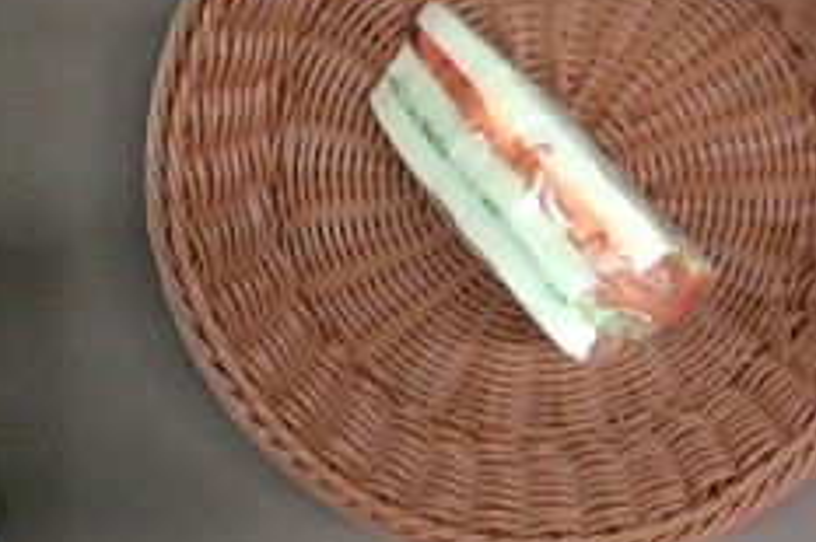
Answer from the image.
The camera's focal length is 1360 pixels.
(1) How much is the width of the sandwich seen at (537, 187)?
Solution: 5.5 cm
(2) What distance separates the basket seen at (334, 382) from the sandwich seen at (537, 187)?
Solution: 15.0 cm
